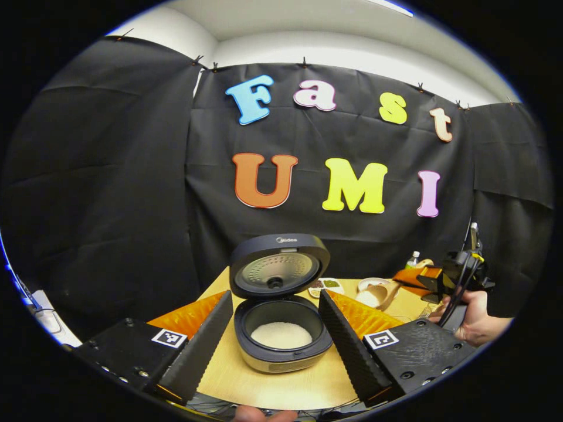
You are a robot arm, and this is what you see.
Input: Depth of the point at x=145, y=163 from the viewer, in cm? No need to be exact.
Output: 61 cm.
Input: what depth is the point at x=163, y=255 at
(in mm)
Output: 751 mm.
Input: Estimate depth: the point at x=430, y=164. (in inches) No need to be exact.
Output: Close to 30 in.
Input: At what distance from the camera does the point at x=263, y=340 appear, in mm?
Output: That's 377 mm.
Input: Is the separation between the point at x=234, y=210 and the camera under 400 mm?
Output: no
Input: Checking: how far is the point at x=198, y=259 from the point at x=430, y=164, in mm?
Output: 1428 mm
